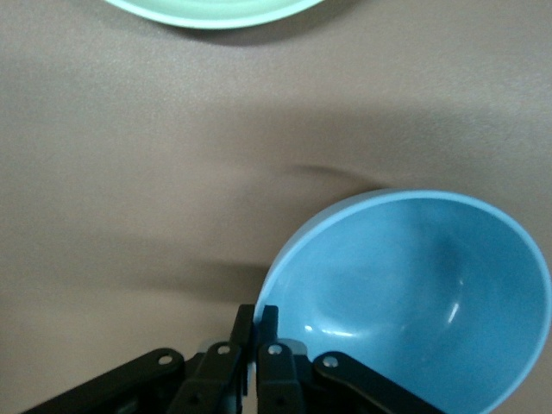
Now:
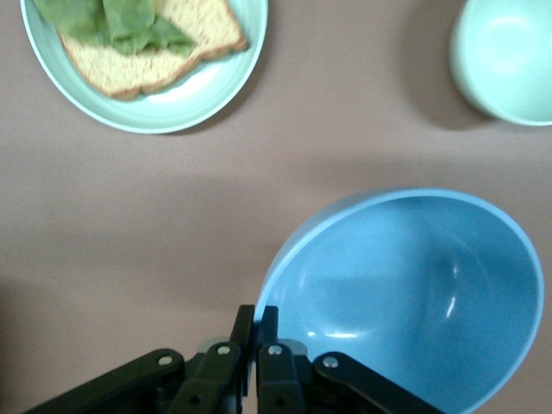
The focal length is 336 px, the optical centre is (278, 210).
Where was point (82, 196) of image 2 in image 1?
[56, 149]
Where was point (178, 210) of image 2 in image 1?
[228, 188]
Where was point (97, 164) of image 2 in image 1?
[85, 92]
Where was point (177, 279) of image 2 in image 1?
[215, 300]
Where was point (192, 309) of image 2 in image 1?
hidden
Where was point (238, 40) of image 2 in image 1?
out of view
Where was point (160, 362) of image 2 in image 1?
on the gripper
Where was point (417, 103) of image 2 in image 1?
out of view
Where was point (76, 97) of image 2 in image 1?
out of view
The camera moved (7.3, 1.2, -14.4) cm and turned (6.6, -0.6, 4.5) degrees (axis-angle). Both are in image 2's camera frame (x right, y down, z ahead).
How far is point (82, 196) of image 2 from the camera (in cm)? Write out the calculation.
Match in image 1: (56, 149)
Lens distortion: small
Corrected for the turn = (56, 149) rotated by (-6.6, 0.6, -4.5) degrees = (61, 206)
Parallax in x = 61 - 82 = -21 px
Pixels from centre = 61 - 278 = -217 px
Depth = (focal length * move right - pixels from centre * move ahead) / parallax = (336 * 7.3 - (-217) * (-14.4)) / (-21) = (2452.8 - 3124.8) / (-21) = -672 / (-21) = 32.0 cm
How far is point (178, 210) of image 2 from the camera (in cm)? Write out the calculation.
Match in image 1: (228, 188)
Lens distortion: small
Corrected for the turn = (228, 188) rotated by (-6.6, 0.6, -4.5) degrees = (232, 231)
Parallax in x = 232 - 178 = 54 px
Pixels from centre = 232 - 278 = -46 px
Depth = (focal length * move right - pixels from centre * move ahead) / parallax = (336 * 7.3 - (-46) * (-14.4)) / 54 = (2452.8 - 662.4) / 54 = 1790.4 / 54 = 33.2 cm
